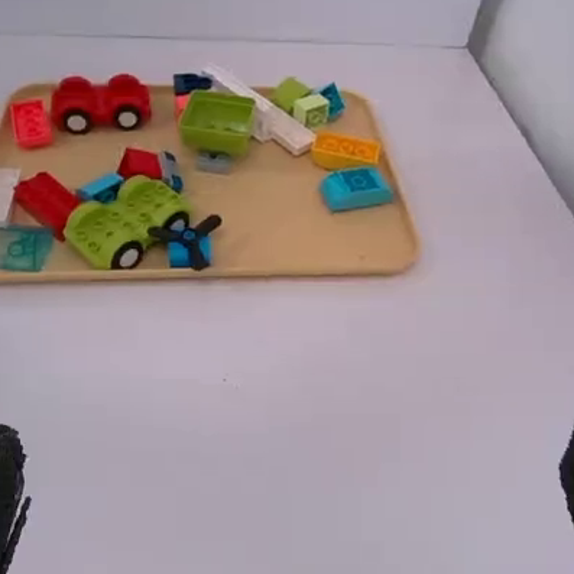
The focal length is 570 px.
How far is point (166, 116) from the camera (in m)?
0.59
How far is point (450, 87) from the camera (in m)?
0.71
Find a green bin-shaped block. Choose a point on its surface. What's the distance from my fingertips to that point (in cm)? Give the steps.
Where the fingertips would meet: at (297, 454), depth ~ 9.5 cm
Green bin-shaped block: at (219, 122), depth ~ 54.9 cm
Forward = object depth - fingertip depth = 54.9 - 9.5 = 45.4 cm
Right of the fingertips ~ -7.3 cm
Down from the fingertips ~ -15.5 cm
Total distance = sqrt(forward**2 + right**2 + down**2) = sqrt(45.4**2 + (-7.3)**2 + (-15.5)**2) = 48.5 cm
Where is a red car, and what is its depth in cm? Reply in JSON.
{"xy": [101, 104], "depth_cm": 55.9}
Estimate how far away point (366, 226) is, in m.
0.52
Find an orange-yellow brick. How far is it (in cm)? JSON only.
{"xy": [347, 149], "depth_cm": 55.3}
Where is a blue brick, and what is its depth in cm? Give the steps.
Location: (356, 188)
Edge pixels: (322, 193), (387, 184)
Apparent size = sqrt((387 - 322)**2 + (193 - 184)**2) = 66 px
Real size ~ 6.2 cm
Depth = focal length * real size / apparent size = 570 * 6.2 / 66 = 53.5 cm
